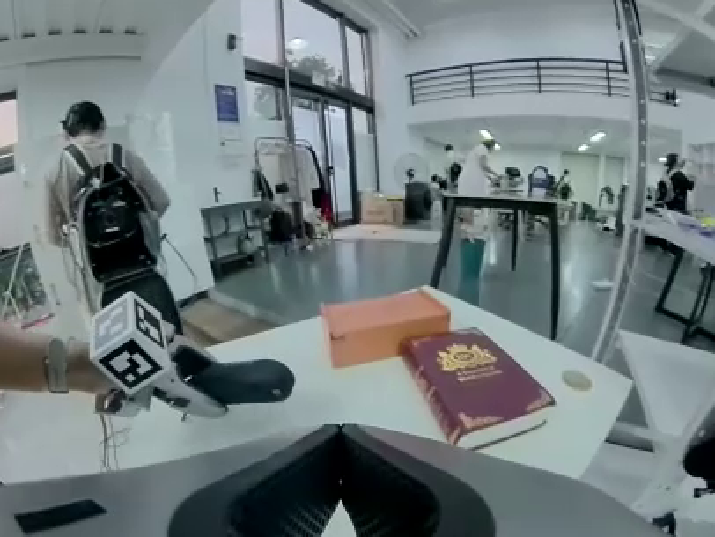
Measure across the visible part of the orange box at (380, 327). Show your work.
Physical size ≈ 24.5 cm
Edges: (326, 337), (450, 316)
Size in pixels = √((450 − 326)² + (337 − 316)²) = 126 px
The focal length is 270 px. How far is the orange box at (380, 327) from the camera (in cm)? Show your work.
Depth = focal length × physical size / size in pixels = 270 × 24.5 / 126 = 52.5 cm
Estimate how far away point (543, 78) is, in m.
3.629
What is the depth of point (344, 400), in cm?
41.5
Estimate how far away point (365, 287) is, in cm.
224.5
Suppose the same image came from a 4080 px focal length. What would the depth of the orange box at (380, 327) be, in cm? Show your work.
Depth = focal length × physical size / size in pixels = 4080 × 24.5 / 126 = 793.3 cm
